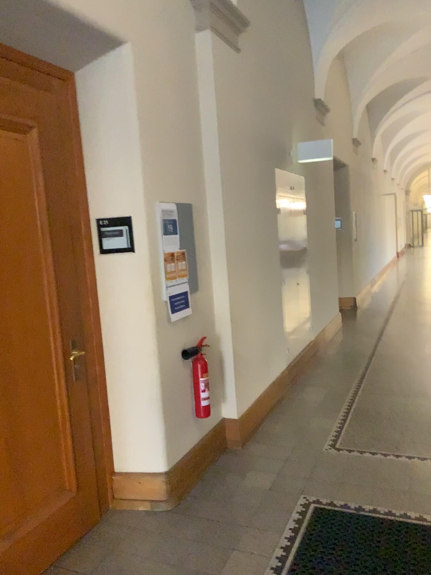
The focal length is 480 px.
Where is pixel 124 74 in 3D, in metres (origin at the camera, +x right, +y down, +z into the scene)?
(-0.50, -1.17, 2.62)

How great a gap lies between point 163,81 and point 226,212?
106 centimetres

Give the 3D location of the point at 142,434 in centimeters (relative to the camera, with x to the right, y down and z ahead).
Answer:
(-44, 88, 290)

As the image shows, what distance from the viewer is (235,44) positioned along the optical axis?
3768 mm

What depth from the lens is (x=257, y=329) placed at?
417 centimetres

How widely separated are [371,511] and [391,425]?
47.8 inches

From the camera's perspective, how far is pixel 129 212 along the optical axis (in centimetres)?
275

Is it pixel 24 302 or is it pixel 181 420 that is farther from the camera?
pixel 181 420

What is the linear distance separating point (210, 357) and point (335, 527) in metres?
1.43

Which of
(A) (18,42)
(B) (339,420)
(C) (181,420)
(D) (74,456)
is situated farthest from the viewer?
(B) (339,420)

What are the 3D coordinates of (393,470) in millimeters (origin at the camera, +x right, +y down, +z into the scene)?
(1145, 1174, 3104)

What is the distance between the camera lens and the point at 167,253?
3.00 metres

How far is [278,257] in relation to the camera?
4889mm

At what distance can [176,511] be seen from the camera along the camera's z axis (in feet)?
9.29

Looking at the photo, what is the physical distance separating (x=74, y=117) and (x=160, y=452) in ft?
6.62

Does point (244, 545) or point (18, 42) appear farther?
point (244, 545)

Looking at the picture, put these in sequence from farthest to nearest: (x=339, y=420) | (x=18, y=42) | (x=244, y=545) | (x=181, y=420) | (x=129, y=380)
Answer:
(x=339, y=420)
(x=181, y=420)
(x=129, y=380)
(x=244, y=545)
(x=18, y=42)

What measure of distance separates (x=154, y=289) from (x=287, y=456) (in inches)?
61.6

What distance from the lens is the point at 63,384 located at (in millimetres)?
2530

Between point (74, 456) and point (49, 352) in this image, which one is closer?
point (49, 352)

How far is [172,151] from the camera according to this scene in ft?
10.2

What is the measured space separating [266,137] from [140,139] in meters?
2.14

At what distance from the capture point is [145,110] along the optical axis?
276 cm
